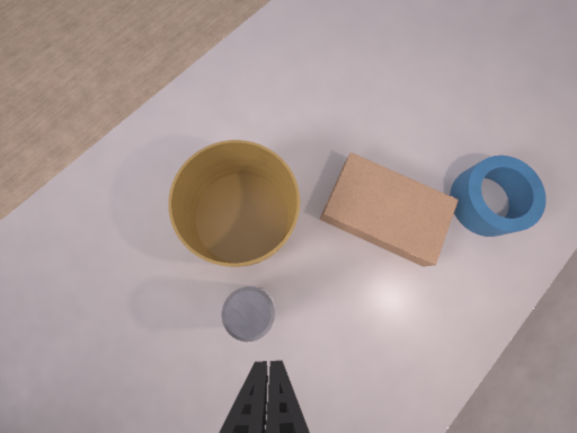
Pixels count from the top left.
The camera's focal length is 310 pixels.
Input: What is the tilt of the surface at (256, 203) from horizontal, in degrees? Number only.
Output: 0
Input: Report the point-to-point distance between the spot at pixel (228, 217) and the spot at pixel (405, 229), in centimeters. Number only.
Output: 25
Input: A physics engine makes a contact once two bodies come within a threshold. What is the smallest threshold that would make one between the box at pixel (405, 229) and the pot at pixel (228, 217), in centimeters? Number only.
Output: 4
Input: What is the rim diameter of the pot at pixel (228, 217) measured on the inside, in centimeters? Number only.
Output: 15
